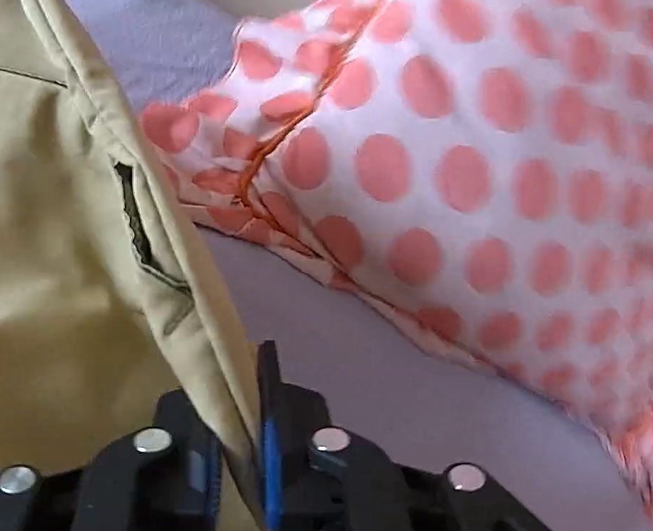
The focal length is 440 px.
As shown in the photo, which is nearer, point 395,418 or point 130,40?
point 395,418

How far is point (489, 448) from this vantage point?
0.737 ft

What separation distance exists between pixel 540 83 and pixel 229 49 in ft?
0.661

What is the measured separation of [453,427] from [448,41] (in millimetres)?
190

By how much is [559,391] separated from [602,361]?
3.7 centimetres

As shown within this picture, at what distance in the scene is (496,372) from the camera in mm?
258

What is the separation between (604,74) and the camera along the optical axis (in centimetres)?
19.4

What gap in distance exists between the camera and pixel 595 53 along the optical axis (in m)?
0.191

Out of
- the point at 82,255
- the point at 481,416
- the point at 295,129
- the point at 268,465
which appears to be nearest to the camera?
the point at 268,465

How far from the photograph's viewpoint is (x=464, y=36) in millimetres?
184

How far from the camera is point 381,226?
20.7 centimetres

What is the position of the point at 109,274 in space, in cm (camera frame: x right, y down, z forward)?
(-7.1, 0.3, 13.3)

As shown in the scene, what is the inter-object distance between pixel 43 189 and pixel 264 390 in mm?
108

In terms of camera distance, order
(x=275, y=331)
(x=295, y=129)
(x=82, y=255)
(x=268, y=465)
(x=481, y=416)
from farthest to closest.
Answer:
1. (x=481, y=416)
2. (x=295, y=129)
3. (x=275, y=331)
4. (x=82, y=255)
5. (x=268, y=465)

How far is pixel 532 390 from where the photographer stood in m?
0.269

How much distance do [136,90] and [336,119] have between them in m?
0.105

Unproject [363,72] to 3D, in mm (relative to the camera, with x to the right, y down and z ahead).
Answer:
(20, -91, 198)

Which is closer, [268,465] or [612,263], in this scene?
[268,465]

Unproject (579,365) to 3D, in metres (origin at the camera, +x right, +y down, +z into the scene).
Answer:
(0.172, 0.066, 0.254)

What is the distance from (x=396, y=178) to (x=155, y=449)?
0.160 meters

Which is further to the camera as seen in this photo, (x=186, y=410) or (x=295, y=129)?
(x=295, y=129)

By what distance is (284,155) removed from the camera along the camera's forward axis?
0.690 feet

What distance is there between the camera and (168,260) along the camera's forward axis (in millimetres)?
100
